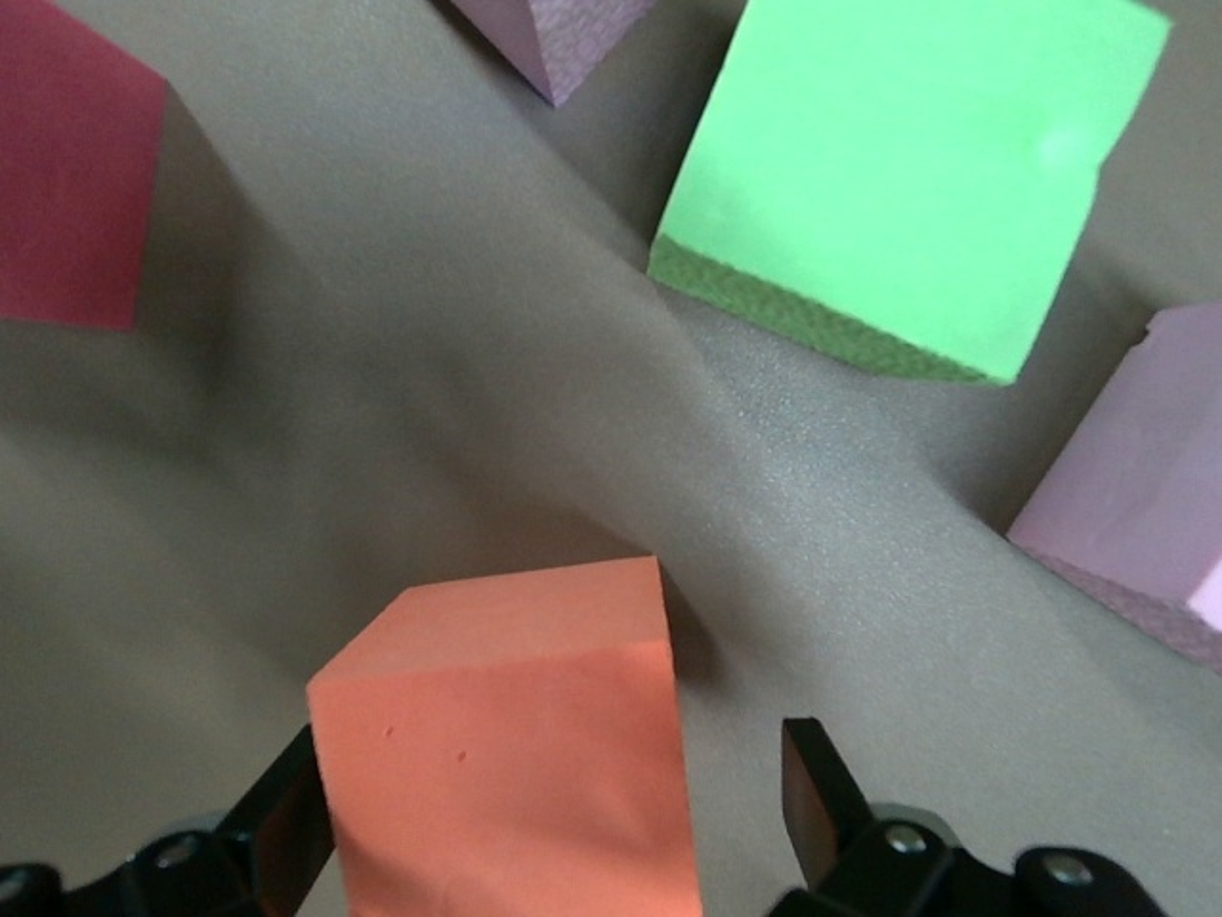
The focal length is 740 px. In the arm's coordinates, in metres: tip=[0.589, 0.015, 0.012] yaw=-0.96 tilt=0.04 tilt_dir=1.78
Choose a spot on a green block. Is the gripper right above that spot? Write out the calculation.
Green block: pixel (884, 195)
Where the gripper would land: (566, 730)
Offset right in the image ≈ 0.053 m
Offset up in the image ≈ 0.103 m
Image right, in the arm's axes = (cos(yaw), sin(yaw)) = (cos(-0.96), sin(-0.96)) = (0.574, -0.819)
Image up, in the arm's axes = (-sin(yaw), cos(yaw)) = (0.819, 0.574)
Move = offset right × image right + offset up × image up = 0.053 × (0.574, -0.819) + 0.103 × (0.819, 0.574) = (0.115, 0.016) m
New position = tip + move = (0.589, 0.015) + (0.115, 0.016) = (0.704, 0.031) m
Length of the move = √(0.115² + 0.016²) = 0.116 m
Lined up (within 0.02 m)? 0.116 ≥ 0.02, so no
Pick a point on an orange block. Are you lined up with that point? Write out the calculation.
Orange block: pixel (499, 740)
Where the gripper would land: (566, 730)
Offset right in the image ≈ -0.006 m
Offset up in the image ≈ 0.020 m
Image right, in the arm's axes = (cos(yaw), sin(yaw)) = (cos(-0.96), sin(-0.96)) = (0.574, -0.819)
Image up, in the arm's axes = (-sin(yaw), cos(yaw)) = (0.819, 0.574)
Move = offset right × image right + offset up × image up = -0.006 × (0.574, -0.819) + 0.020 × (0.819, 0.574) = (0.013, 0.016) m
New position = tip + move = (0.589, 0.015) + (0.013, 0.016) = (0.602, 0.031) m
Length of the move = √(0.013² + 0.016²) = 0.021 m
Lined up (within 0.02 m)? 0.021 ≥ 0.02, so no
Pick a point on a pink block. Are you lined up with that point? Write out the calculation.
Pink block: pixel (83, 104)
Where the gripper would land: (566, 730)
Offset right in the image ≈ -0.095 m
Offset up in the image ≈ 0.134 m
Image right, in the arm's axes = (cos(yaw), sin(yaw)) = (cos(-0.96), sin(-0.96)) = (0.574, -0.819)
Image up, in the arm's axes = (-sin(yaw), cos(yaw)) = (0.819, 0.574)
Move = offset right × image right + offset up × image up = -0.095 × (0.574, -0.819) + 0.134 × (0.819, 0.574) = (0.055, 0.155) m
New position = tip + move = (0.589, 0.015) + (0.055, 0.155) = (0.644, 0.170) m
Length of the move = √(0.055² + 0.155²) = 0.164 m
Lined up (within 0.02 m)? 0.164 ≥ 0.02, so no
